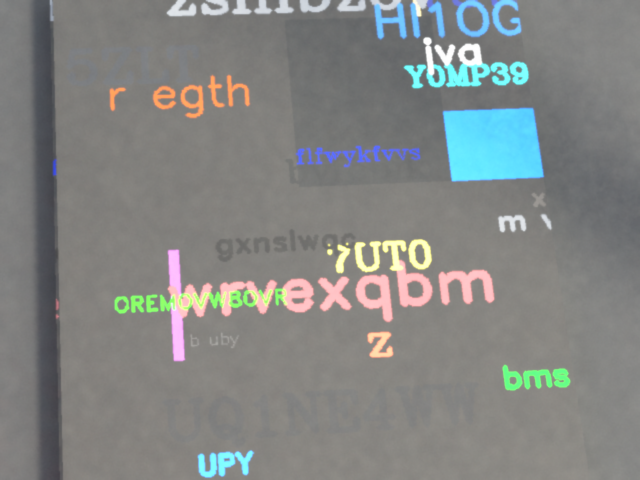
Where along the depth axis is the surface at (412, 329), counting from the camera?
18.4 inches

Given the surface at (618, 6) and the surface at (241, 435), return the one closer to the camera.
the surface at (241, 435)

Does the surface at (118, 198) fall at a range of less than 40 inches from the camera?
yes

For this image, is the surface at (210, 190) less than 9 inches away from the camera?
no

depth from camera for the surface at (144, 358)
18.0 inches

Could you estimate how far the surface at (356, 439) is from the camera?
17.8 inches

